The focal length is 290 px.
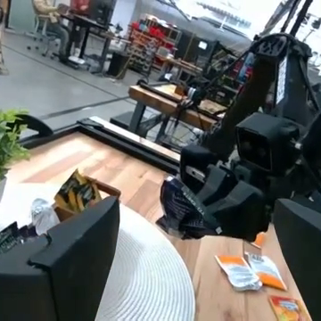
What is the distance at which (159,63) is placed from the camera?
4.568 metres

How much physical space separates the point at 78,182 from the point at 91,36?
5102mm

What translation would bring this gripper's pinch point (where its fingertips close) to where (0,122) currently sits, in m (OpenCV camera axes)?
(-0.206, -0.065, 0.244)

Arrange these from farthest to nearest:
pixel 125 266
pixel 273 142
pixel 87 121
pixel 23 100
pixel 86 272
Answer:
pixel 23 100
pixel 87 121
pixel 125 266
pixel 273 142
pixel 86 272

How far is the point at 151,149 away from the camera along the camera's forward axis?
0.878 metres

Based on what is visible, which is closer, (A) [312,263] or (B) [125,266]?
(A) [312,263]

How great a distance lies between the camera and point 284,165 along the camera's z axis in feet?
0.935

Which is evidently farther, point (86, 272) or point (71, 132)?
point (71, 132)

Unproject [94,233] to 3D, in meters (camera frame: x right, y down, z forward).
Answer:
(-0.018, 0.020, 0.081)

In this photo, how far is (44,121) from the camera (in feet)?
10.000

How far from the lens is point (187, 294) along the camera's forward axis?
0.418 meters

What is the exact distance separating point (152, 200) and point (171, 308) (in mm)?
279

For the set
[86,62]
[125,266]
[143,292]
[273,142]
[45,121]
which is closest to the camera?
[273,142]

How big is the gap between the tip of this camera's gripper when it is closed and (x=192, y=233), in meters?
0.153

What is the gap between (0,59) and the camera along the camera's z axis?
13.441ft

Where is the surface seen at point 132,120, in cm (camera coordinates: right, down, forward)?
(-18.7, -26.8, 197.6)

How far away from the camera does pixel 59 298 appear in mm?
63

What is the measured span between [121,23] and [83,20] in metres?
0.626

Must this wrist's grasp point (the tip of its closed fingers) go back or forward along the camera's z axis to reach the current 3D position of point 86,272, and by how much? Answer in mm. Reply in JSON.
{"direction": "back", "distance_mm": 32}

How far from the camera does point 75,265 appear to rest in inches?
2.76

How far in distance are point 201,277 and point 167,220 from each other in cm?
25.7

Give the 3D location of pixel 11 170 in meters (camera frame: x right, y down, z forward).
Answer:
(-0.276, 0.019, 0.548)

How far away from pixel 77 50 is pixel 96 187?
5109mm

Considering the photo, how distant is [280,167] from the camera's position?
0.283 meters

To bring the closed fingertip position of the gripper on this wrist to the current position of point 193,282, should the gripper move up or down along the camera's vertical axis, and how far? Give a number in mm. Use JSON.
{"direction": "down", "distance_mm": 173}

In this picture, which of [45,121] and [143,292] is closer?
[143,292]

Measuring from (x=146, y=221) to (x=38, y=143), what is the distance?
1.046 feet
